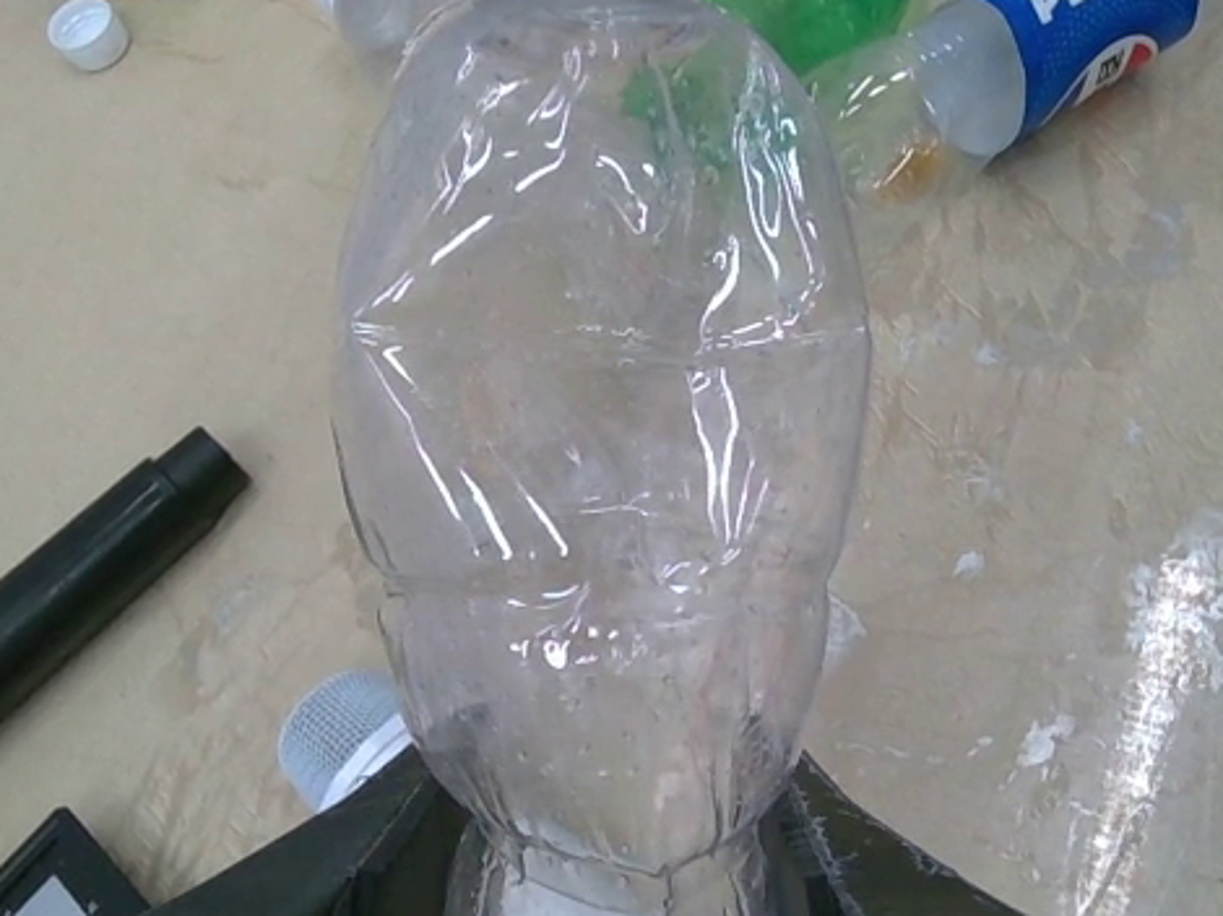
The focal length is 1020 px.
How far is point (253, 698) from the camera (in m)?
0.343
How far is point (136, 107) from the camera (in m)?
0.452
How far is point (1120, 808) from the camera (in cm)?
28.9
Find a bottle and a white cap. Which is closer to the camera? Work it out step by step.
Bottle: pixel (597, 402), depth ≈ 9.3 cm
White cap: pixel (89, 32), depth ≈ 45.2 cm
Depths: 9.3 < 45.2
Closer: bottle
